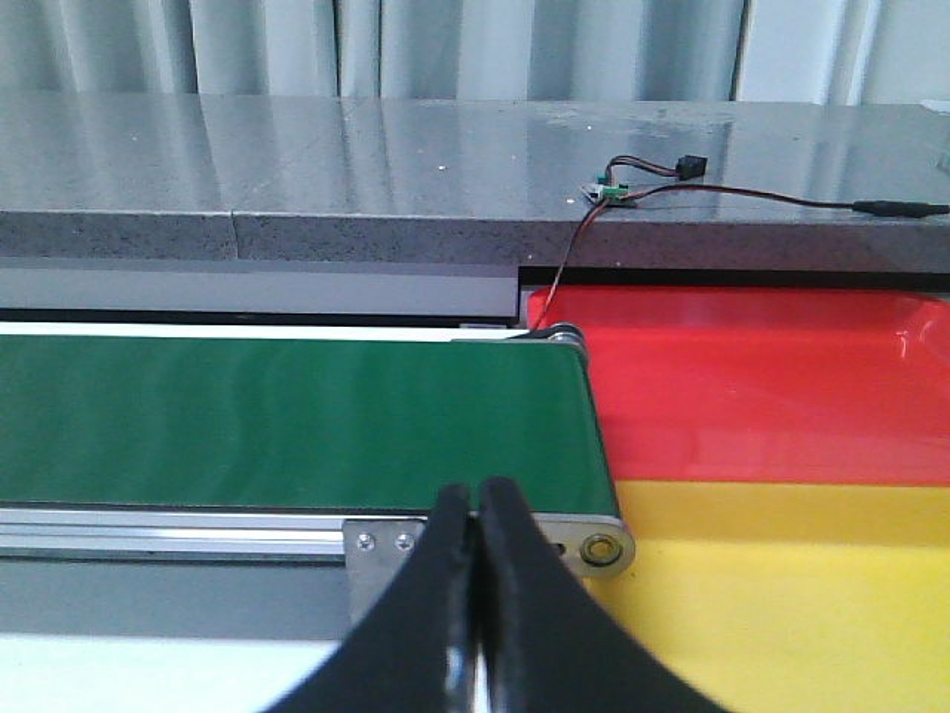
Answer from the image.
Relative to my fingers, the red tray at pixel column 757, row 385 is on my right.
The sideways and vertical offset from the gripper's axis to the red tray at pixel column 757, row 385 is 20.2 cm right and 14.0 cm down.
